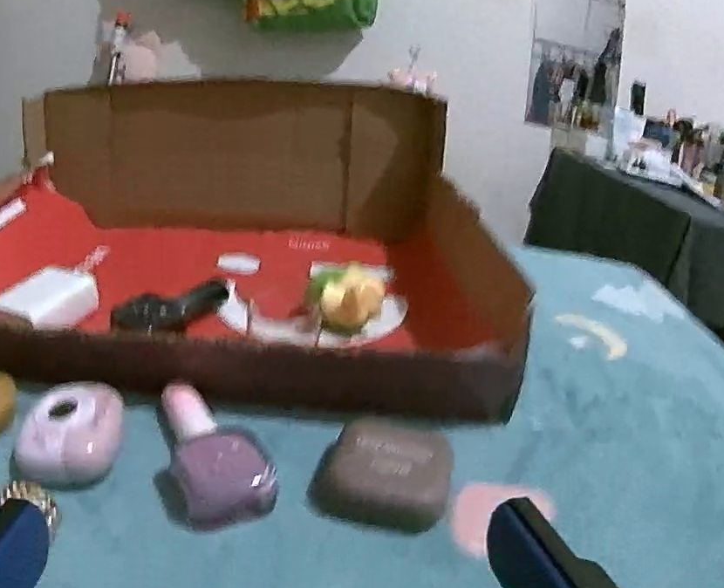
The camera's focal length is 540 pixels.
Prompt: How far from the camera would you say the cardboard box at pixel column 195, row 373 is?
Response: 22.9 centimetres

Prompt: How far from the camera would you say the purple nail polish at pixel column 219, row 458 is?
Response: 18.5 centimetres

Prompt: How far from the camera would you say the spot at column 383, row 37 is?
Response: 130.8 centimetres

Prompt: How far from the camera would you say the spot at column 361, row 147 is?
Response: 44.7 centimetres

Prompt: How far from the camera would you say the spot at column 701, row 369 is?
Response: 34.2 centimetres

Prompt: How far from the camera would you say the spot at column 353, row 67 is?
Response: 133.7 centimetres

